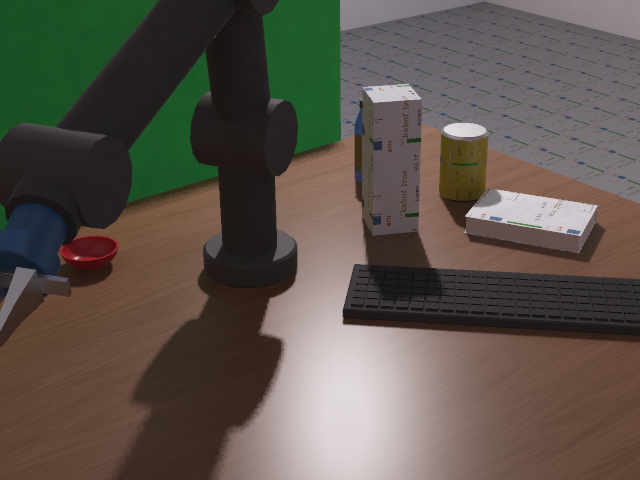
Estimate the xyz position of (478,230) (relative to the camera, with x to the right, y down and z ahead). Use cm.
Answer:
(23.4, -1.4, 156.8)

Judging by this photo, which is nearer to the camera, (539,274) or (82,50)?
(539,274)

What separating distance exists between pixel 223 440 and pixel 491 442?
283 millimetres

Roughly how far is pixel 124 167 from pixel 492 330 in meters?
0.500

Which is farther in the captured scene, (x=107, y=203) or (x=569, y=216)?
(x=569, y=216)

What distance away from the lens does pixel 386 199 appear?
5.092ft

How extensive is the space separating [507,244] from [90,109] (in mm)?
677

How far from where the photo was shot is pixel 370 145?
1.532 metres

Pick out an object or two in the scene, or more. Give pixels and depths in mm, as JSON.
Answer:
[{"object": "keyboard", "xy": [494, 299], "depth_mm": 1359}, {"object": "bowl", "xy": [89, 252], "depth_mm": 1523}]

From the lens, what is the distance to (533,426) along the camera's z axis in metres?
1.140

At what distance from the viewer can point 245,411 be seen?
1172mm

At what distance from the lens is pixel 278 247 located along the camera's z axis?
1.464 meters

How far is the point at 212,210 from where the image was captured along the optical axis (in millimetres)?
1666

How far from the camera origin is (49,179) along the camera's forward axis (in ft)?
3.533

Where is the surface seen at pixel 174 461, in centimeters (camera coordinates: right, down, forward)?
(-15.0, 22.8, 109.3)

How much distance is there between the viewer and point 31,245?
3.350ft

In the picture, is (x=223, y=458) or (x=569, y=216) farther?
(x=569, y=216)

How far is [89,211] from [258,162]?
1.025 feet
